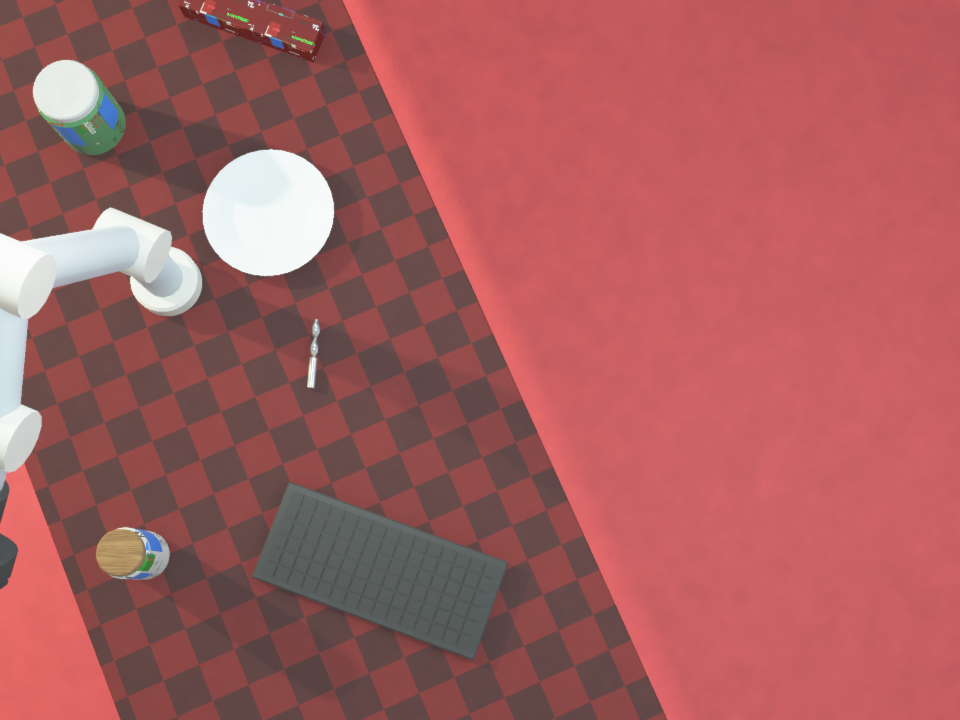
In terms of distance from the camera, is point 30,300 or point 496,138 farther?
point 496,138

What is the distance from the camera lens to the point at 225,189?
1.675 metres

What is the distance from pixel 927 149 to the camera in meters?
2.482

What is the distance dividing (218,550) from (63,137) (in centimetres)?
58.1

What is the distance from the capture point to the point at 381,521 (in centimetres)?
159.4

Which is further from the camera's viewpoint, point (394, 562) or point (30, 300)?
point (394, 562)

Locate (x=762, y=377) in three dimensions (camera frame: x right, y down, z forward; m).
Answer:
(0.545, 0.034, 2.398)

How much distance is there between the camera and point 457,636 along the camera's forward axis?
5.134ft

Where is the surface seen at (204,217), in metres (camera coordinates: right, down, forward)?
(-0.368, -0.190, 1.661)

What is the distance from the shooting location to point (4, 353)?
120.4cm

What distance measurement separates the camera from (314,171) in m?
1.674

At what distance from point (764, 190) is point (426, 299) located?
3.469 ft

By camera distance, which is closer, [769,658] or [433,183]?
[769,658]

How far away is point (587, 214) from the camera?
8.059 feet

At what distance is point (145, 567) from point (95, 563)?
0.135 metres

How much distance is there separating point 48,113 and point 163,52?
0.218 metres

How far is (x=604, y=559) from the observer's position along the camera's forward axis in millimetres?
2334
